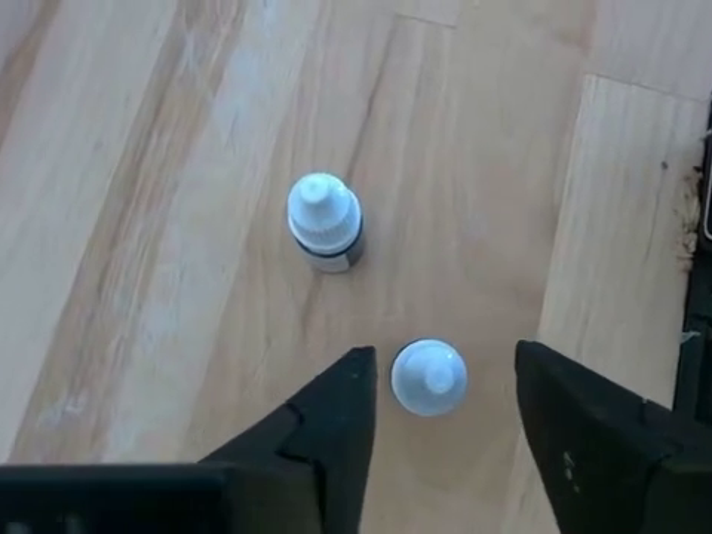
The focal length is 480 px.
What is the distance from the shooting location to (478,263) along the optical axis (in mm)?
150

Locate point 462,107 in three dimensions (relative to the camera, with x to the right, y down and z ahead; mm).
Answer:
(36, -54, 160)

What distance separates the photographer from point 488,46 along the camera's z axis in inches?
6.45

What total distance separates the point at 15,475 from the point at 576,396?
72 millimetres

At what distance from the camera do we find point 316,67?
0.542ft

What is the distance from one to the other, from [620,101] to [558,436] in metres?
0.129

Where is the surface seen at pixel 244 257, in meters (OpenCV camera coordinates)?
(-0.035, -0.003, 0.154)

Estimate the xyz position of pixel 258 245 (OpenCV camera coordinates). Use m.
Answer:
(-0.030, -0.007, 0.155)

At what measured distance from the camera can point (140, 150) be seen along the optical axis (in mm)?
162

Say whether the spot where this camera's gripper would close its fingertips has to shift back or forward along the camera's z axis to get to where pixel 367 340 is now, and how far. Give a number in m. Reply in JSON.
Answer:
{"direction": "forward", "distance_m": 0.040}

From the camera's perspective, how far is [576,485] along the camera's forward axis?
0.076 meters

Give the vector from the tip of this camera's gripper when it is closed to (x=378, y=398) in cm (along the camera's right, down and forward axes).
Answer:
(-1.3, 1.9, 3.6)

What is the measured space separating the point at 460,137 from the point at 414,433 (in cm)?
9.6

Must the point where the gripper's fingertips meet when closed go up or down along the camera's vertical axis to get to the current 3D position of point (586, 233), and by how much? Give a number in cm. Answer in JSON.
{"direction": "up", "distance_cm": 3.1}

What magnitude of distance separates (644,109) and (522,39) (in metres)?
0.048

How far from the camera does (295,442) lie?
0.209ft

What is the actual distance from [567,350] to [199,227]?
122 mm

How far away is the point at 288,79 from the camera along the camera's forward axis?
0.165 metres

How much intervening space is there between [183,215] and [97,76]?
0.189 feet

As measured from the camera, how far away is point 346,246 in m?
0.125

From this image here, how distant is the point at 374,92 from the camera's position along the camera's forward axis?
0.162 meters

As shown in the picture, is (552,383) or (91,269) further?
(91,269)

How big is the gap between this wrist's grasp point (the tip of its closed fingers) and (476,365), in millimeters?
42
